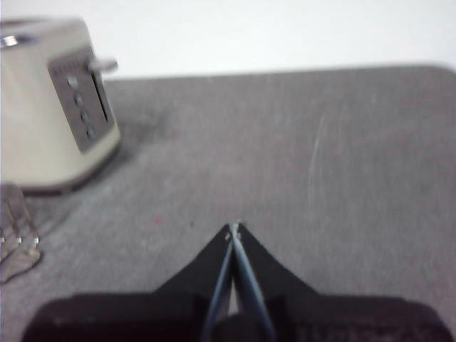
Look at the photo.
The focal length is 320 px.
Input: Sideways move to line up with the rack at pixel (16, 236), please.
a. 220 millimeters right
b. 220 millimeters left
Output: b
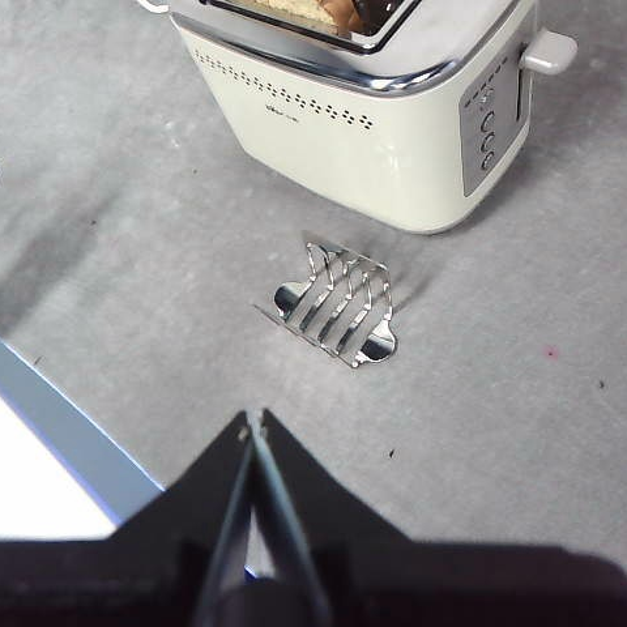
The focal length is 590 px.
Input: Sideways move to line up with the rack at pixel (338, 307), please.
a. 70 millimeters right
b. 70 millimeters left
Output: a
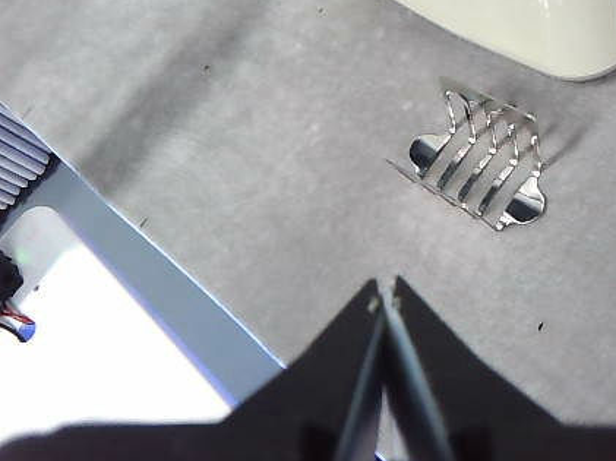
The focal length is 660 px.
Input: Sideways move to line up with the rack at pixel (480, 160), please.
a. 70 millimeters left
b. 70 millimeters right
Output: b
